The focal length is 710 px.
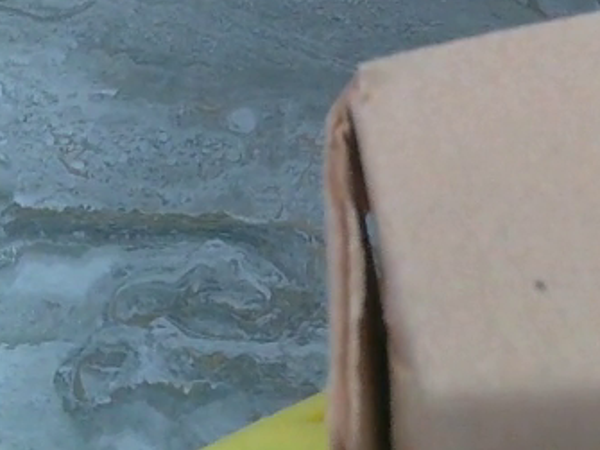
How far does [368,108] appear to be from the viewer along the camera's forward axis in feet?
0.211

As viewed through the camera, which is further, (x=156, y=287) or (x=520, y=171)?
(x=156, y=287)

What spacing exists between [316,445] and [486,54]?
43 mm

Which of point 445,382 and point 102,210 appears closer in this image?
point 445,382

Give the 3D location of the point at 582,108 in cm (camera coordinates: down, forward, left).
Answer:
(-1.0, 5.8, -2.4)

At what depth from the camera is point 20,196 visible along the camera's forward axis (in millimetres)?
267

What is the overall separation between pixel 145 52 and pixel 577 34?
230 millimetres

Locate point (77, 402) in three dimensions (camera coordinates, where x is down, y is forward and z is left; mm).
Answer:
(58, 249, 72)

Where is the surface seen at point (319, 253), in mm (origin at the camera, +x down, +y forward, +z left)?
(9, 245, -7)

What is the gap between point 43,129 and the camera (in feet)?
0.889

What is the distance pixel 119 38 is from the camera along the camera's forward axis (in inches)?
10.80

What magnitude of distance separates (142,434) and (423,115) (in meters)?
0.206

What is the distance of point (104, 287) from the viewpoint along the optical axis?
255 millimetres

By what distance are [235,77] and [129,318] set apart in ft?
0.304

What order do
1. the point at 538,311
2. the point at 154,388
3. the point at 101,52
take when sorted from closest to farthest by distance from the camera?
the point at 538,311, the point at 154,388, the point at 101,52

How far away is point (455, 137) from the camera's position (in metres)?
0.060

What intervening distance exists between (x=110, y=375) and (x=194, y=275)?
42mm

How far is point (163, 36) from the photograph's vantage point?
10.69 inches

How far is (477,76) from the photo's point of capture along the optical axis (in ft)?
0.206

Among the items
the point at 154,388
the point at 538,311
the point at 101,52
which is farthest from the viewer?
the point at 101,52

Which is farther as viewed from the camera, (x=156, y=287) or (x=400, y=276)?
(x=156, y=287)

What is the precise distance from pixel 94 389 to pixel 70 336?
0.066 feet

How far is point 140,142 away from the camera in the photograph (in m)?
0.264
